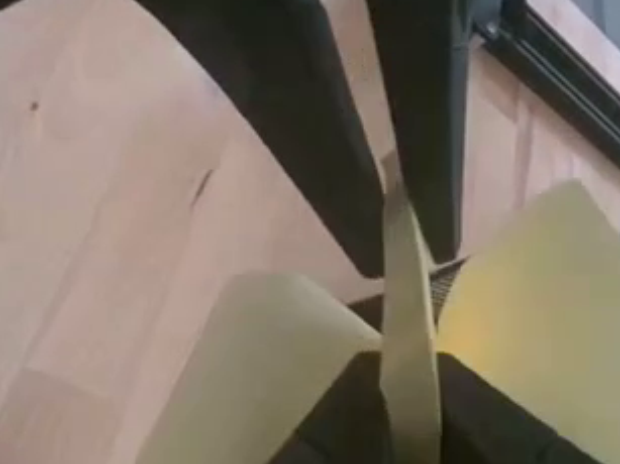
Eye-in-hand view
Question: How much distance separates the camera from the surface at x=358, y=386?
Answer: 89 millimeters or so.

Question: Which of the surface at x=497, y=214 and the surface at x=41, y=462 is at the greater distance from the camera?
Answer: the surface at x=497, y=214

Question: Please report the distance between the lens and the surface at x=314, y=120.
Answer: It's 109 millimeters away.

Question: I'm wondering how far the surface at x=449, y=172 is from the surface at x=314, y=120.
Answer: My estimate is 24 millimeters.

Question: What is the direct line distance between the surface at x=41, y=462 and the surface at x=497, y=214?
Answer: The distance is about 371 millimeters.

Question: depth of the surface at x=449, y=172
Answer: About 108 millimeters from the camera.

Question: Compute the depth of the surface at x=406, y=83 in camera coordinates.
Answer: Around 104 millimeters.

